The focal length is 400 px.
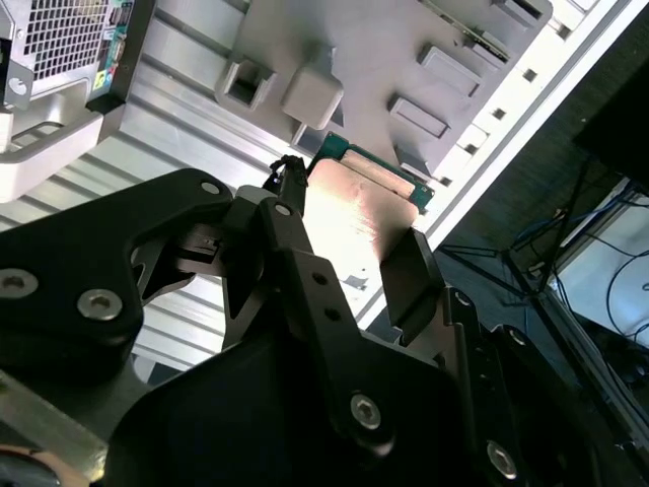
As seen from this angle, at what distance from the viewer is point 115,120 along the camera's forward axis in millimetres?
349

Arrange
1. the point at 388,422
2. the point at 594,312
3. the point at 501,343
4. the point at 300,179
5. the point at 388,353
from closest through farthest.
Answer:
the point at 388,422, the point at 388,353, the point at 501,343, the point at 300,179, the point at 594,312

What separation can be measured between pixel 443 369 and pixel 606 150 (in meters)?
1.314

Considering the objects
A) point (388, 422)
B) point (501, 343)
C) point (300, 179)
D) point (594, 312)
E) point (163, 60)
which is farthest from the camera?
point (594, 312)

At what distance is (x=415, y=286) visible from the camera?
13.3 cm

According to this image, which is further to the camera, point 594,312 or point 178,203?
point 594,312

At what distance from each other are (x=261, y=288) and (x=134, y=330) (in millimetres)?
35

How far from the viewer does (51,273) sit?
6.4 centimetres

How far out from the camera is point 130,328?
63 millimetres

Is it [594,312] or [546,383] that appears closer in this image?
[546,383]

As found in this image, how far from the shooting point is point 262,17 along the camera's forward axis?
32.8 cm

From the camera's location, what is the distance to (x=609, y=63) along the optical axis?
3.623ft

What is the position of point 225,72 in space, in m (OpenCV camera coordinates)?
(-0.087, -0.149, 0.355)

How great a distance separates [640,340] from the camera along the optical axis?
4.951 feet

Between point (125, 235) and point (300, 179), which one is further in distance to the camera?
point (300, 179)

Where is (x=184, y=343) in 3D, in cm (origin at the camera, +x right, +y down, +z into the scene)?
(-18.8, 13.9, 54.0)

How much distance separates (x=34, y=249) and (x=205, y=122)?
1.115 ft

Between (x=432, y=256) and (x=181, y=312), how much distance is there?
1.439 feet

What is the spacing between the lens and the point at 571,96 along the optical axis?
3.789ft

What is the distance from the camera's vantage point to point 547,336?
167.5 centimetres

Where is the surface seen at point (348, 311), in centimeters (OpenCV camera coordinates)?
(0.5, 1.5, 8.2)

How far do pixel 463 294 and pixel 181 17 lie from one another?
334 millimetres
